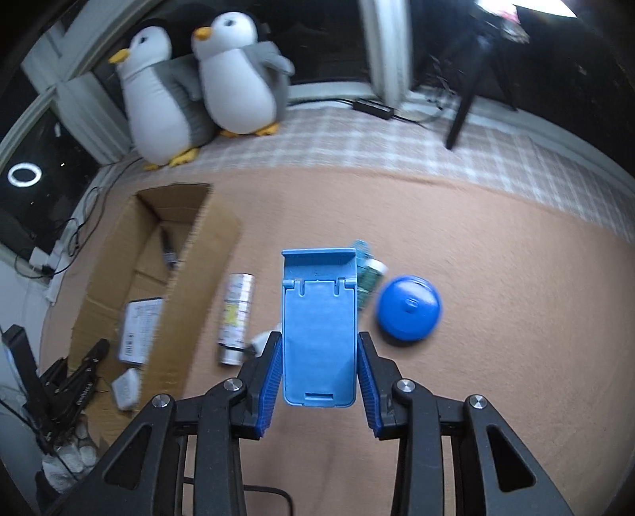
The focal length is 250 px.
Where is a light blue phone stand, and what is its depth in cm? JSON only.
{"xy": [318, 318], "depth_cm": 11.3}
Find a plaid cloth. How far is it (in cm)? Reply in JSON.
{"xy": [397, 147], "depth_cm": 25.8}
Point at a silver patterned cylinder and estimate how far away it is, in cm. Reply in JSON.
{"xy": [235, 314], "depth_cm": 20.3}
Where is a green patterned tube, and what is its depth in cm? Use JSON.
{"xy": [368, 278], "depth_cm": 18.7}
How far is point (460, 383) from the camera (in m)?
0.152
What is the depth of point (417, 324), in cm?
16.5
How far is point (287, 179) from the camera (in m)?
0.266
